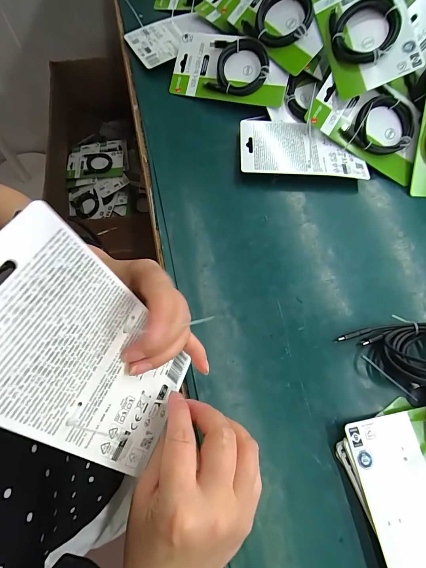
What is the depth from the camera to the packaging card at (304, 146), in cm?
43.2
